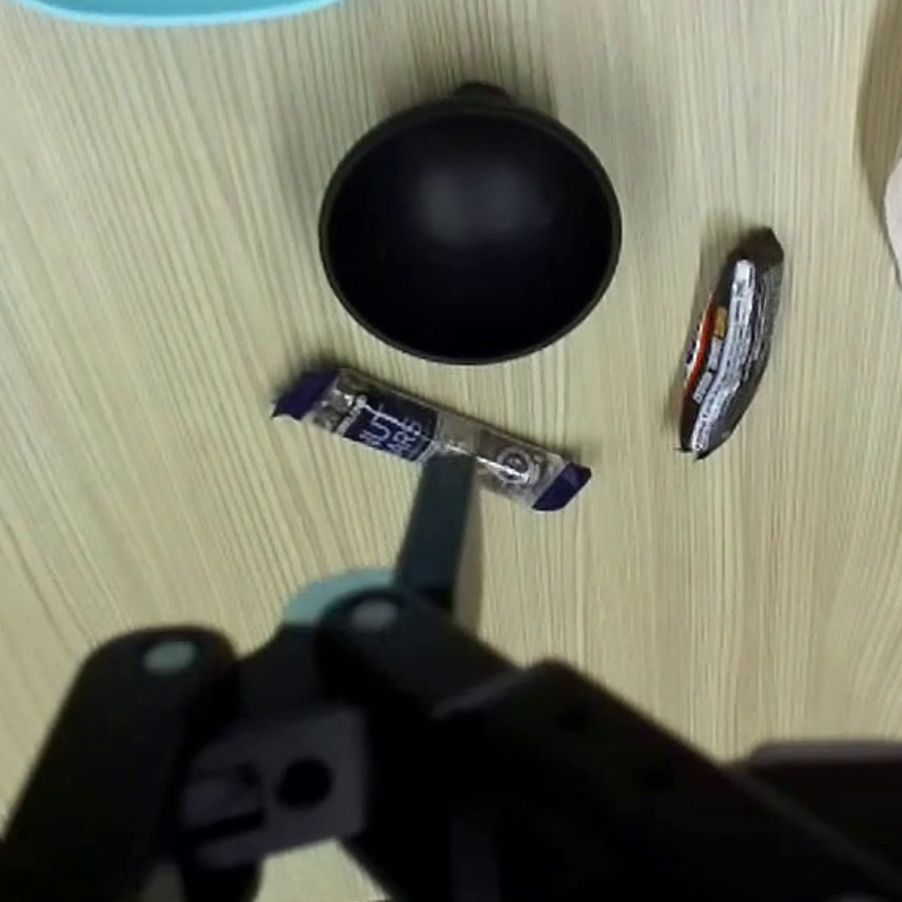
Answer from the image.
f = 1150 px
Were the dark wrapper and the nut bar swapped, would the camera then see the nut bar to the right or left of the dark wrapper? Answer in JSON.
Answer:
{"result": "right"}
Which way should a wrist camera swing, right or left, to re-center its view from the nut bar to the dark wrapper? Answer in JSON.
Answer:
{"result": "right"}
